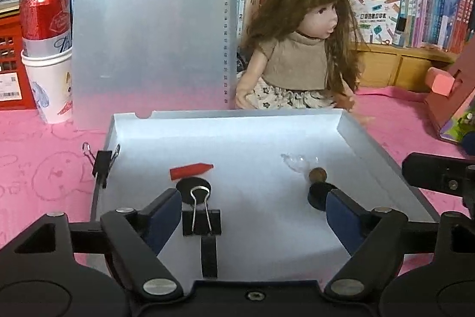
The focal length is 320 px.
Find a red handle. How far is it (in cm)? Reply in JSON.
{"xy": [191, 172], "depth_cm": 31.4}
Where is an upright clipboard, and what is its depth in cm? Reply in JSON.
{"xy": [155, 14], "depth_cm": 38.8}
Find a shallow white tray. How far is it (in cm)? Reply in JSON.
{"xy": [360, 143], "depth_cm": 38.5}
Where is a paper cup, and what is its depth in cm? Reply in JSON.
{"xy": [49, 86], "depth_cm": 34.0}
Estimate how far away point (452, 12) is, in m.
0.612
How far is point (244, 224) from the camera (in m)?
0.275
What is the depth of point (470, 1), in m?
0.594
